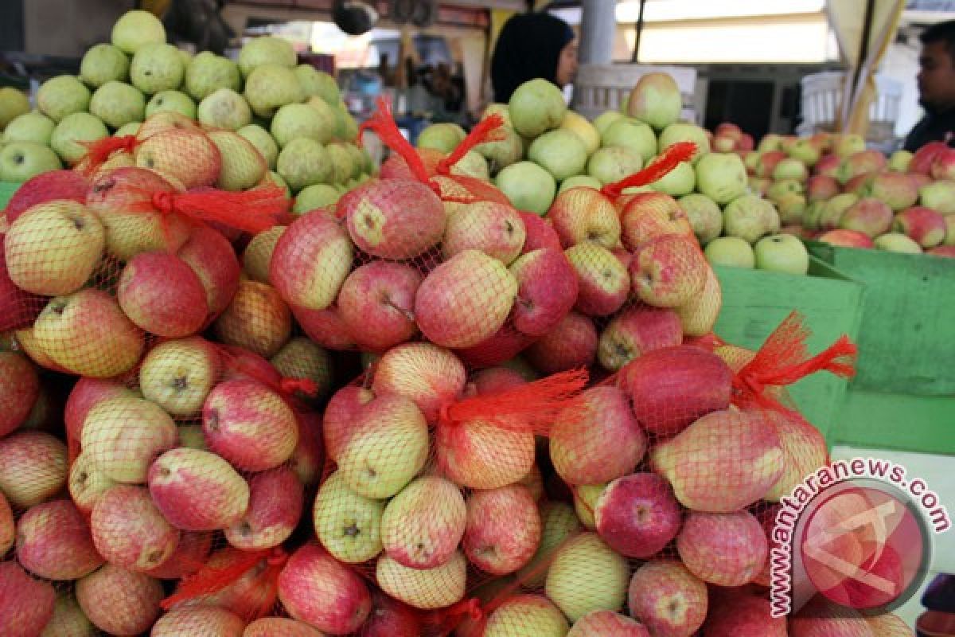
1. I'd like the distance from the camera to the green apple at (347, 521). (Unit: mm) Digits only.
683
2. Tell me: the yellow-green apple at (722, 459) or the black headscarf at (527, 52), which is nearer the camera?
yellow-green apple
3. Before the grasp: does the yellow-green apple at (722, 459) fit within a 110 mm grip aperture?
yes
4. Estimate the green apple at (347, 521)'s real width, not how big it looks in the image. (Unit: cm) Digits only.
6
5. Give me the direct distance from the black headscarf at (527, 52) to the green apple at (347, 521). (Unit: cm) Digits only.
179
